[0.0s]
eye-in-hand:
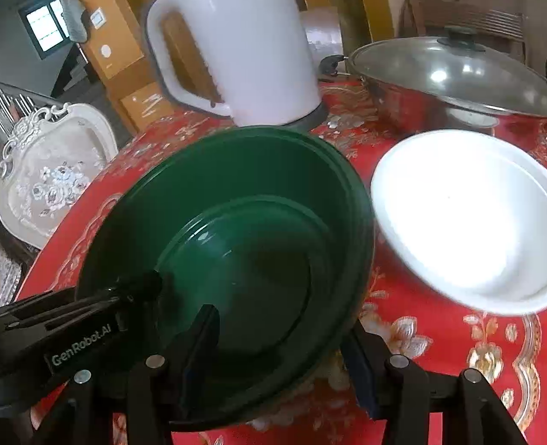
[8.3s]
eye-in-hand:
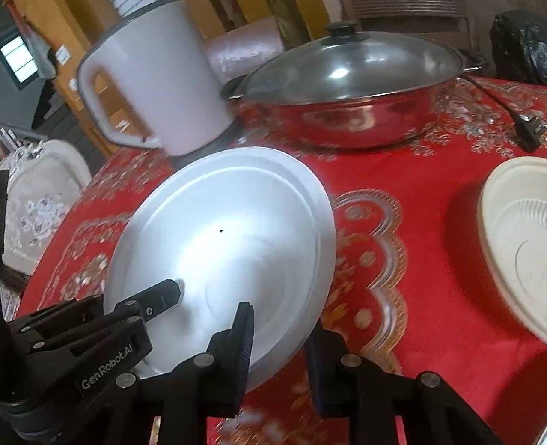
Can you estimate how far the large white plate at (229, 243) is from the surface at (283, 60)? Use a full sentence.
As the crow flies, the surface at (283, 60) to the large white plate at (229, 243) is 28.8 cm.
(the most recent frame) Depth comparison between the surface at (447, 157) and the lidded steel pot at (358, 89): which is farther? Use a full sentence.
Checking the surface at (447, 157) against the lidded steel pot at (358, 89), the farther from the camera turns out to be the lidded steel pot at (358, 89).
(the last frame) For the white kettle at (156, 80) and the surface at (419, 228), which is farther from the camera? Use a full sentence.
Between the white kettle at (156, 80) and the surface at (419, 228), the greater distance from the camera belongs to the white kettle at (156, 80).
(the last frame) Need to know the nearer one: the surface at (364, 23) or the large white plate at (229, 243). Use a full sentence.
Of the surface at (364, 23) and the large white plate at (229, 243), nearest the camera position is the large white plate at (229, 243).
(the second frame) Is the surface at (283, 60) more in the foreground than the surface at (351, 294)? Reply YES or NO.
NO
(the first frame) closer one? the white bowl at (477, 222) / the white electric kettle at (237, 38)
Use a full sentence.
Between the white bowl at (477, 222) and the white electric kettle at (237, 38), the lens is nearest to the white bowl.
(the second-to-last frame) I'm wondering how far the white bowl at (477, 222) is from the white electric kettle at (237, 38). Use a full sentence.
The Euclidean distance from the white electric kettle at (237, 38) to the white bowl at (477, 222) measures 29.2 cm.
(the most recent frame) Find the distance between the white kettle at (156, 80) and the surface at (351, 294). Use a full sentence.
Going straight from the white kettle at (156, 80) to the surface at (351, 294) covers 33.0 cm.
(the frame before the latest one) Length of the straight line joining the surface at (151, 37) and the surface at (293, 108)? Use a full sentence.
Between the surface at (151, 37) and the surface at (293, 108), the distance is 19.6 cm.
